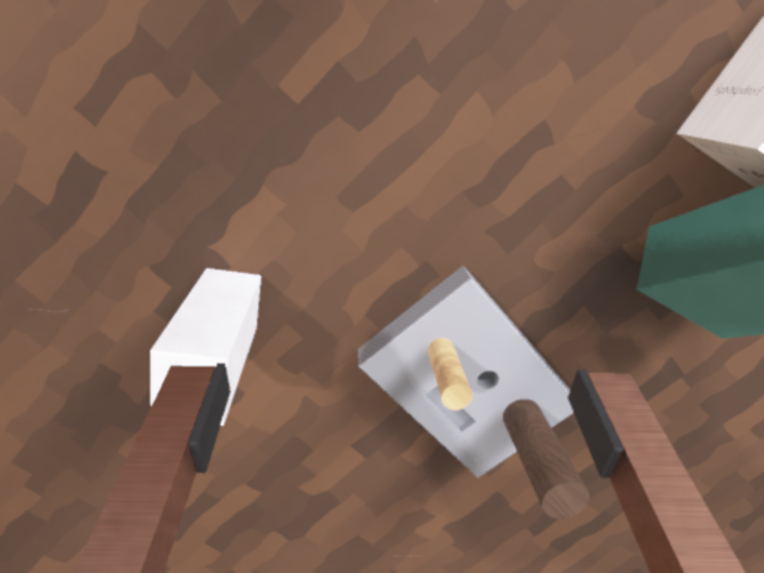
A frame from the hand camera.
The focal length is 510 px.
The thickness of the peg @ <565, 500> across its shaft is 19 millimetres.
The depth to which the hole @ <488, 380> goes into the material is 8 millimetres.
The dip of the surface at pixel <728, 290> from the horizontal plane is 51 deg.
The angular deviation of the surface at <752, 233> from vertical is 0 deg.
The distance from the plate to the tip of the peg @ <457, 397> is 36 millimetres.
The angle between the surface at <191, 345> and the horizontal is 90 deg.
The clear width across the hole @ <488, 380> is 10 millimetres.
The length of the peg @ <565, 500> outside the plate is 54 millimetres.
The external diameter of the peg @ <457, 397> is 12 millimetres.
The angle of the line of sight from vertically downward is 24 deg.
